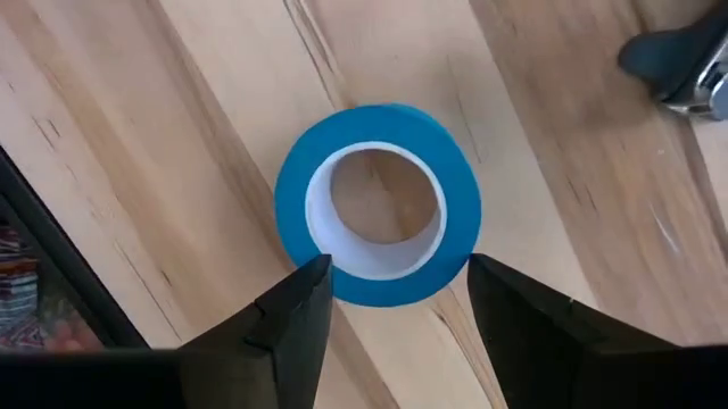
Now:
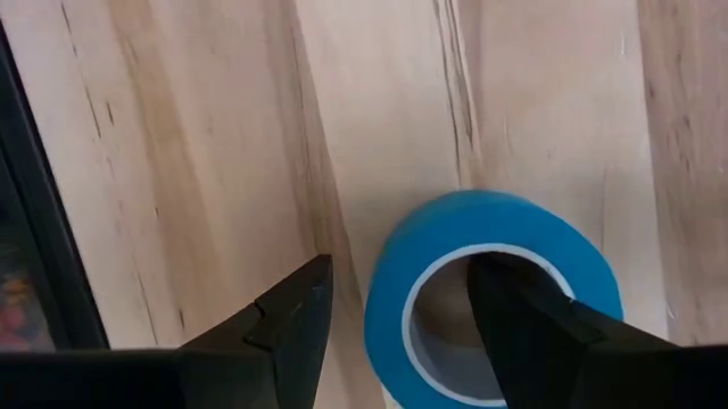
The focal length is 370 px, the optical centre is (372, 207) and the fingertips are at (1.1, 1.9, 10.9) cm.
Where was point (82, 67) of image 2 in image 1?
[21, 97]
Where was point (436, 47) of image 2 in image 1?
out of view
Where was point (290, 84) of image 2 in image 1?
[176, 64]
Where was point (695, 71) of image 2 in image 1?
out of view
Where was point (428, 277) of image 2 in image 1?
[315, 183]
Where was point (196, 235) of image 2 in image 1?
[153, 209]
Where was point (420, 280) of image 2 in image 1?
[310, 188]
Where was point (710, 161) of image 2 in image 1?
[532, 17]
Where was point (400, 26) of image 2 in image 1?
out of view
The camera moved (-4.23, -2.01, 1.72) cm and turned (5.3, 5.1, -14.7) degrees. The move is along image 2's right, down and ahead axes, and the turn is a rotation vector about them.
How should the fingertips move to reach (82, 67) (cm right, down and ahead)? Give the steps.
In image 1: (21, 97)
Lens distortion: small
Without the rotation = (21, 97) rotated by (-5.3, -5.1, 14.7) degrees = (6, 32)
Parallax in x = 6 - 82 = -76 px
Pixels from centre = 6 - 372 = -366 px
Depth = (focal length * move right - pixels from centre * move ahead) / parallax = (370 * (-4.23) - (-366) * 1.72) / (-76) = (-1565.1 - (-629.52)) / (-76) = -935.58 / (-76) = 12.3 cm
Right of the camera: about -9.8 cm
Down from the camera: about -4.8 cm
From the fingertips = (right, down, depth) - fingertips = (-9.8, -4.8, 12.3) - (1.1, 1.9, 10.9) = (-10.9, -6.7, 1.4) cm
Between the fingers? no
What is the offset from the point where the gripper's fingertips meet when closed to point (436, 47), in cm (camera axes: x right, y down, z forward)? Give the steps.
In image 1: out of view, so can't triangulate
Depth: about 10.3 cm
Right of the camera = (x - centre x) * depth / focal length = (436 - 372) * 10.3 / 370 = 1.8 cm
Down from the camera = (y - centre y) * depth / focal length = (47 - 207) * 10.3 / 370 = -4.5 cm
From the fingertips = (right, down, depth) - fingertips = (1.8, -4.5, 10.3) - (1.1, 1.9, 10.9) = (0.7, -6.4, -0.6) cm
Between the fingers? no
